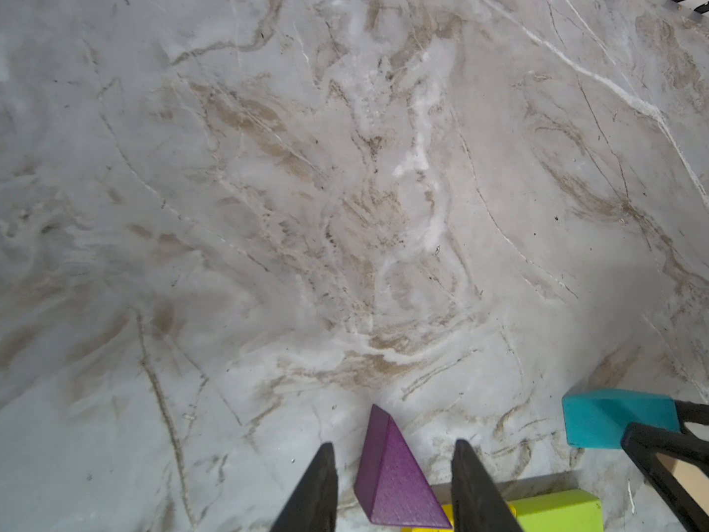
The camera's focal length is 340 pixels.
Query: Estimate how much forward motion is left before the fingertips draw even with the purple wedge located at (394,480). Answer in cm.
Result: 2.9 cm
